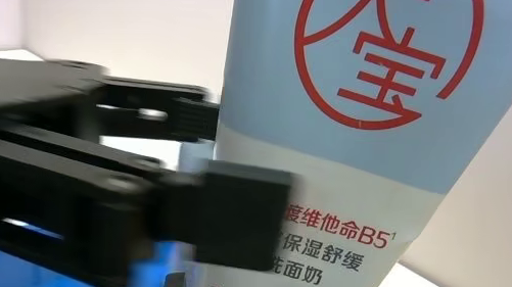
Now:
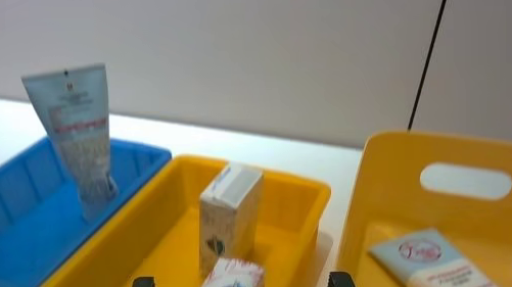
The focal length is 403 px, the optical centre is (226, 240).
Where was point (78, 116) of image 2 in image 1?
hidden
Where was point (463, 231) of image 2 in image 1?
out of view
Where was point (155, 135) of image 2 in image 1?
hidden
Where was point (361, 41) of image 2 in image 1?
out of view
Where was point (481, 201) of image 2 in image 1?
out of view
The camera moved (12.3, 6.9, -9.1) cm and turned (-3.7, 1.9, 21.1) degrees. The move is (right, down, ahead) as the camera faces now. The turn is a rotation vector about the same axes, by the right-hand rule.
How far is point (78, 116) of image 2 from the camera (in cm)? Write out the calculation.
Same point in image 1: hidden, so can't triangulate
Estimated depth ≈ 36.7 cm
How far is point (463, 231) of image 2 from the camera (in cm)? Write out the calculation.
Same point in image 1: out of view, so can't triangulate
Estimated depth ≈ 40.8 cm
